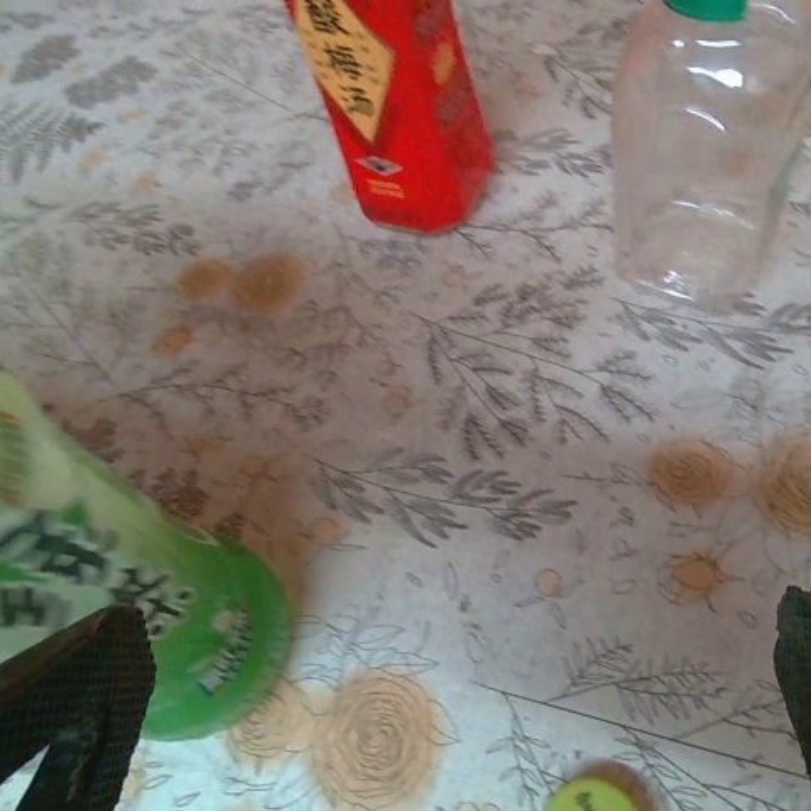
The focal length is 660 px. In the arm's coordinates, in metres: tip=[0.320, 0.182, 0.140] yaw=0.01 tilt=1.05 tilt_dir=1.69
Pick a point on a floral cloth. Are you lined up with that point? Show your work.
Floral cloth: at (538, 490)
Spot straight below the gripper: (544, 736)
Error right in the picture: about 0.004 m
Error up in the picture: about 0.083 m
Picture right, in the arm's axes = (cos(yaw), sin(yaw)) = (cos(0.01), sin(0.01)) = (1.000, 0.010)
Picture up, in the arm's axes = (-sin(yaw), cos(yaw)) = (-0.010, 1.000)
Move = error right * picture right + error up * picture up = 0.004 * (1.000, 0.010) + 0.083 * (-0.010, 1.000) = (0.003, 0.083) m
Target = tip + move = (0.320, 0.182) + (0.003, 0.083) = (0.323, 0.265) m
Distance to move = sqrt(0.003^2 + 0.083^2) = 0.083 m
Lined up (within 0.02 m)? 0.083 >= 0.02, so no
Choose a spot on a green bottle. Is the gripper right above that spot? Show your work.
Green bottle: at (27, 536)
Spot straight below the gripper: (544, 736)
Error right in the picture: about -0.107 m
Error up in the picture: about 0.033 m
Picture right, in the arm's axes = (cos(yaw), sin(yaw)) = (cos(0.01), sin(0.01)) = (1.000, 0.010)
Picture up, in the arm's axes = (-sin(yaw), cos(yaw)) = (-0.010, 1.000)
Move = error right * picture right + error up * picture up = -0.107 * (1.000, 0.010) + 0.033 * (-0.010, 1.000) = (-0.107, 0.032) m
Target = tip + move = (0.320, 0.182) + (-0.107, 0.032) = (0.213, 0.214) m
Distance to move = sqrt((-0.107)^2 + 0.032^2) = 0.112 m
Lined up (within 0.02 m)? 0.112 >= 0.02, so no
